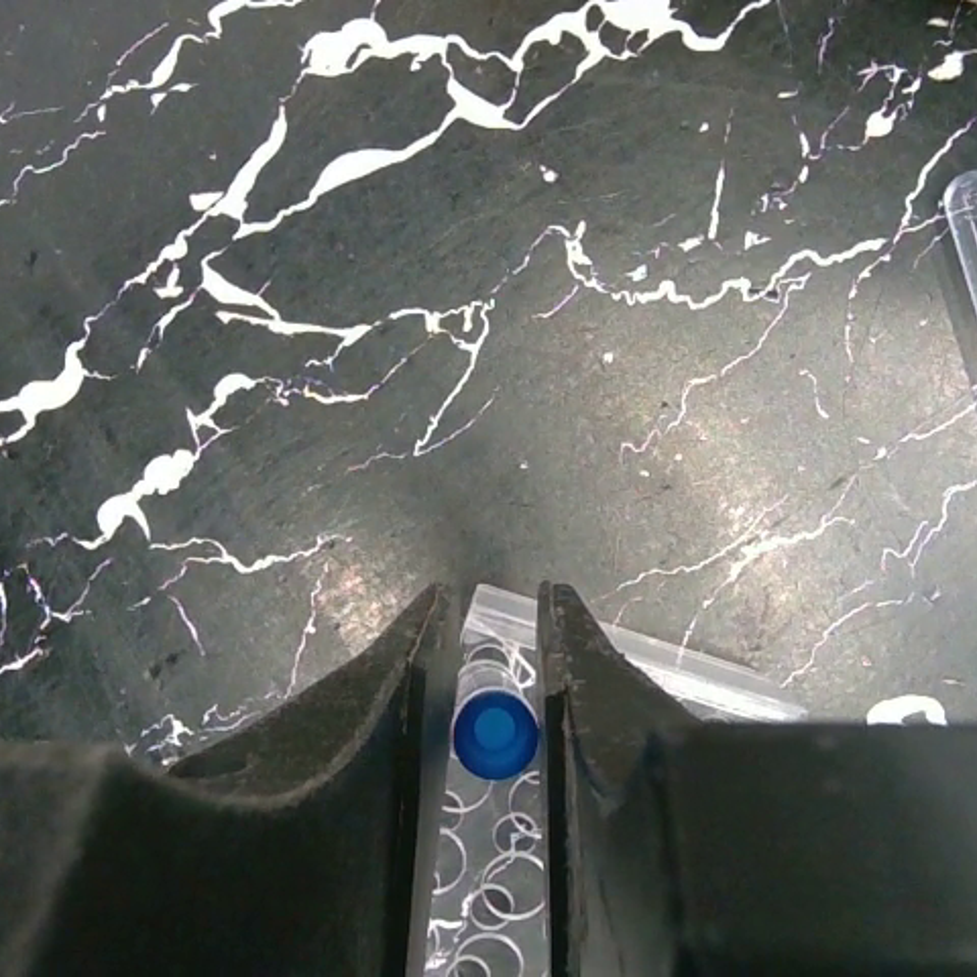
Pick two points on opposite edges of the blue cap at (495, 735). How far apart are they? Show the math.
Real span ≈ 1.2 cm
Edge pixels: (495, 691), (495, 778)
Span in pixels = 778 - 691 = 87 px
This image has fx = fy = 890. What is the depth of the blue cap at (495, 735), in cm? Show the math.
Depth = focal length · real span / span in pixels = 890 · 1.2 / 87 = 12.3 cm
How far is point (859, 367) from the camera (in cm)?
21.7
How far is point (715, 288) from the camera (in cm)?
21.5
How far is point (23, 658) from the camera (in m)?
0.216
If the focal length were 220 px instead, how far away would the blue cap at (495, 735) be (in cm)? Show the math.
Depth = focal length · real span / span in pixels = 220 · 1.2 / 87 = 3.0 cm
